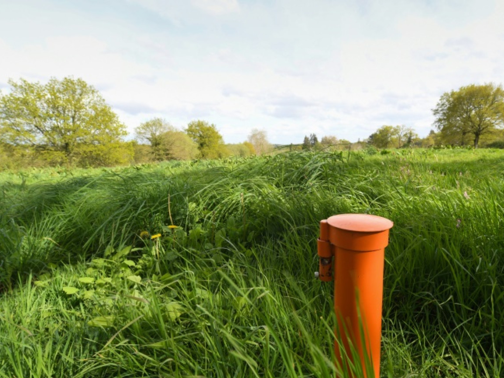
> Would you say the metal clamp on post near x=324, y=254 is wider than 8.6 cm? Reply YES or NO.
NO
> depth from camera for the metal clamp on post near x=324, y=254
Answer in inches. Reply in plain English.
The estimated depth of the metal clamp on post near x=324, y=254 from the camera is 33.6 in.
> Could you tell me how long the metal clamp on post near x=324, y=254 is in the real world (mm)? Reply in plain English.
The estimated length of the metal clamp on post near x=324, y=254 is 170 mm.
